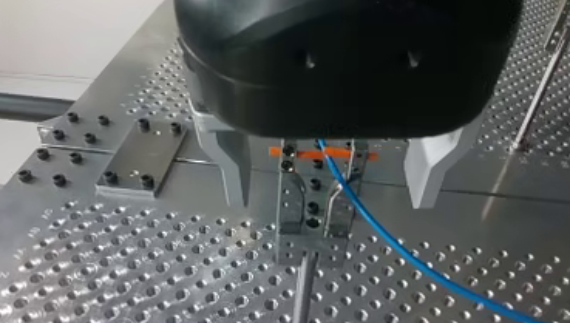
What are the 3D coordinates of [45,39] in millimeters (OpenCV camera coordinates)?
(-856, -436, 1720)

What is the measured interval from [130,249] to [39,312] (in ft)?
0.23

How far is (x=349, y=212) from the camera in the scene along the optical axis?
0.19 metres

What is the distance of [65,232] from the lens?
1.167ft

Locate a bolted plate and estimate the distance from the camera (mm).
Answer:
(139, 156), 421 mm

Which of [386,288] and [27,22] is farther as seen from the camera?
[27,22]

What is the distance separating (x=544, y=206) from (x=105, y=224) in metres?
0.36

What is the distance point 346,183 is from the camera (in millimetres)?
185

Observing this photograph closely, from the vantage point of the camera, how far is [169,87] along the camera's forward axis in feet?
1.72

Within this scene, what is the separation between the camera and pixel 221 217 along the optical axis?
1.225 ft

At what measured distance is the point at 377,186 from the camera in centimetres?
41.1

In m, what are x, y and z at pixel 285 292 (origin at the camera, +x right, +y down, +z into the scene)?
(0.000, 0.091, 0.322)

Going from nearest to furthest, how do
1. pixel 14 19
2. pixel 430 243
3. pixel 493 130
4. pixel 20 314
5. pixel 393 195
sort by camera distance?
pixel 20 314, pixel 430 243, pixel 393 195, pixel 493 130, pixel 14 19

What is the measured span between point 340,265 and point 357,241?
157 mm

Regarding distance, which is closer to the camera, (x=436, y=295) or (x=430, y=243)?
(x=436, y=295)

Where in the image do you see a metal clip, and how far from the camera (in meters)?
[303,200], 0.191 meters

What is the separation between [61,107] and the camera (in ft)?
1.75

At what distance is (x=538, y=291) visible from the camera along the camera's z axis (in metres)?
0.33

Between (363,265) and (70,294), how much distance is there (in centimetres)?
20.2

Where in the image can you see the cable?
[427, 272]
